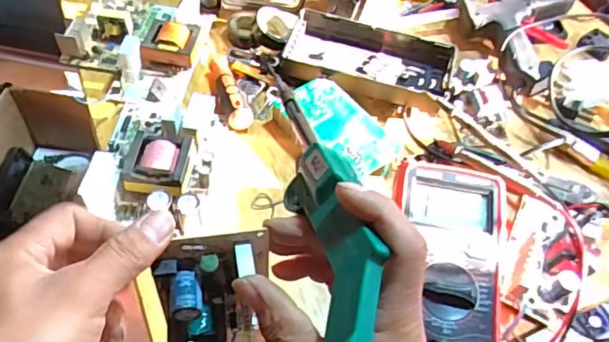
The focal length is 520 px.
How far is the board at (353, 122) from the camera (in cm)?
52.5
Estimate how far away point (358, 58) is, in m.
0.564
